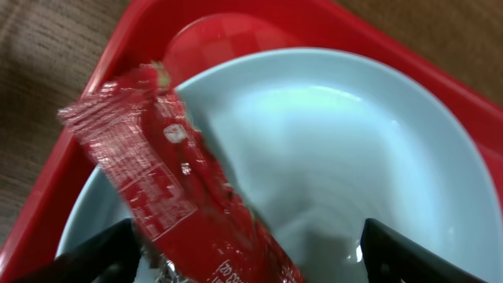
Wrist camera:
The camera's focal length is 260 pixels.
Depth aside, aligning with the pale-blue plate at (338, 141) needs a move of 4 cm to the right and 2 cm up.
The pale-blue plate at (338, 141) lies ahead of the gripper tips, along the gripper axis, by 4 cm.
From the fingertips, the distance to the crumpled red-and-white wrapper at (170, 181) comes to 4 cm.
